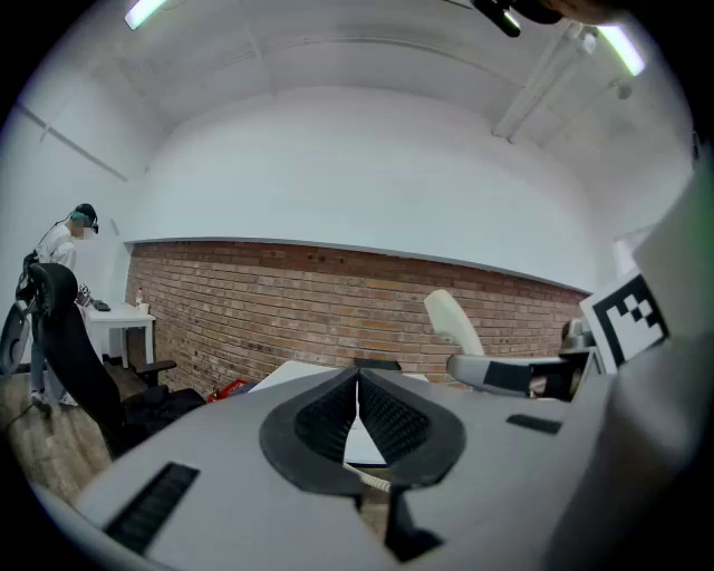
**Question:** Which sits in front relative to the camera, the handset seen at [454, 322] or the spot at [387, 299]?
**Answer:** handset seen at [454, 322]

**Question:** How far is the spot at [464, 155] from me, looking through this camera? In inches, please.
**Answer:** 34.0

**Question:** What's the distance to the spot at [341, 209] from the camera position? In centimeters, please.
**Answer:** 87.6

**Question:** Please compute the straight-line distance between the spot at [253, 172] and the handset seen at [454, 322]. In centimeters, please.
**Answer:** 137.4

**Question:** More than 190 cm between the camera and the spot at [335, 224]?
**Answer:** nope

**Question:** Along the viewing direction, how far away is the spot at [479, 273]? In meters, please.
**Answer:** 0.998

